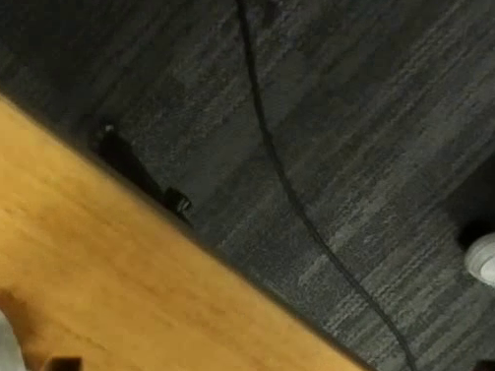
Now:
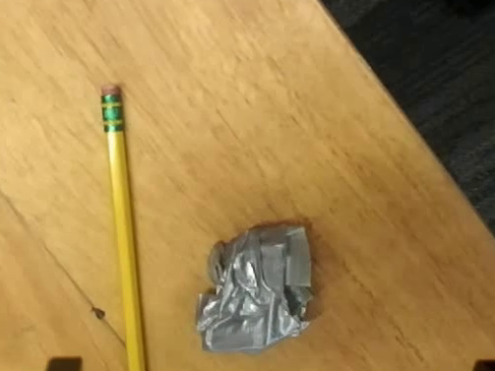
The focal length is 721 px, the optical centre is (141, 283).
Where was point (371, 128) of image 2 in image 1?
[40, 173]
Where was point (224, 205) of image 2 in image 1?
out of view
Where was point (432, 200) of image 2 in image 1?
[132, 233]
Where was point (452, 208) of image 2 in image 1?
[154, 235]
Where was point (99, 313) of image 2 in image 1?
out of view
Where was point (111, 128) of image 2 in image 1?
out of view
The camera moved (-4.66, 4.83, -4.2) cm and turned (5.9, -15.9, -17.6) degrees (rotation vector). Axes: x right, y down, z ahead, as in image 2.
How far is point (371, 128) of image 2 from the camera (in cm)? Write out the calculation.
In image 1: (40, 173)
Lens distortion: small
Corrected for the turn = (40, 173) rotated by (-5.9, 15.9, 17.6) degrees = (265, 252)
Parallax in y = 252 - 128 = 124 px
Pixels from centre = 252 - 283 = -31 px
Depth = (focal length × move down - pixels from centre × move ahead) / parallax = (721 × 4.83 - (-31) × (-4.2)) / 124 = (3482.43 - 130.2) / 124 = 3352.23 / 124 = 27.0 cm
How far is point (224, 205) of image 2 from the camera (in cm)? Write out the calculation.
In image 1: out of view, so can't triangulate
Depth by eye ≈ 28.8 cm
